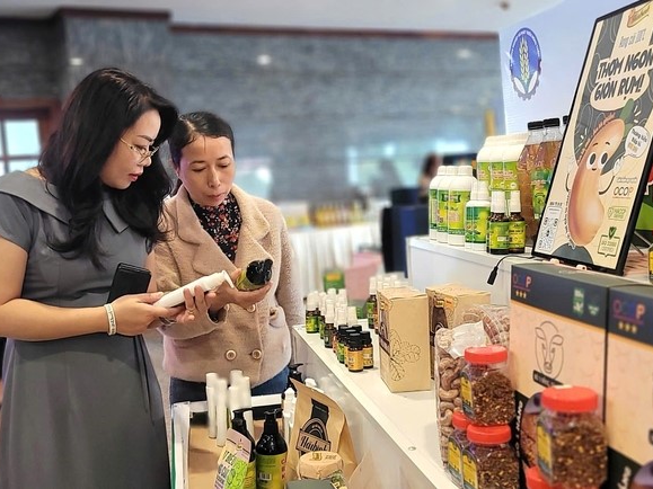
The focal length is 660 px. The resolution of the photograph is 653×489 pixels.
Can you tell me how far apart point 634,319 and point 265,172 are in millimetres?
6034

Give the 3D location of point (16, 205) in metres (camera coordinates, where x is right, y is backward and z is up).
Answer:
(-0.65, -1.38, 0.08)

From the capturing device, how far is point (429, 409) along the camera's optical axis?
47.3 inches

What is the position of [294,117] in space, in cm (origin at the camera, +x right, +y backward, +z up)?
(-32, -667, 129)

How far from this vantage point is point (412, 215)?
4058mm

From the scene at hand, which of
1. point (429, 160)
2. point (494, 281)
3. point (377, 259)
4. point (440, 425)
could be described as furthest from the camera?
point (429, 160)

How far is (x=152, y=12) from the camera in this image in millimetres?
5527

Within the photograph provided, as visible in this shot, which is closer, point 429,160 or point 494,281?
point 494,281

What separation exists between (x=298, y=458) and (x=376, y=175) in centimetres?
588

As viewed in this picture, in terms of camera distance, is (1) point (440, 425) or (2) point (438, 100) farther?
(2) point (438, 100)

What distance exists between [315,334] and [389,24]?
5.34 m

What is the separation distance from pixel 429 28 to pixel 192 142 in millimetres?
5650

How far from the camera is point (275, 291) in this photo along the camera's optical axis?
215cm

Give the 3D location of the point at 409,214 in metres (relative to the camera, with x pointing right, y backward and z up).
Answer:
(0.52, -4.05, 0.18)

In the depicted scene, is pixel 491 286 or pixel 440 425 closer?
pixel 440 425

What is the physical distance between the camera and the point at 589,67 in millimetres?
1185

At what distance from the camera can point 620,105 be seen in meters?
1.06

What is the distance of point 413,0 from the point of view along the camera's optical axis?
5.62 metres

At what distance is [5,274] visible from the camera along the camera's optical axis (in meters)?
1.35

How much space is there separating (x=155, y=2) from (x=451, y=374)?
495 centimetres

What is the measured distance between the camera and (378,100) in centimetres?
698

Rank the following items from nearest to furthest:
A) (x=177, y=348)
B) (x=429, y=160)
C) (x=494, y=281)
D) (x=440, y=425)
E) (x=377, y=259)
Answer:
(x=440, y=425), (x=494, y=281), (x=177, y=348), (x=377, y=259), (x=429, y=160)

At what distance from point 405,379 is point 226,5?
15.8 ft
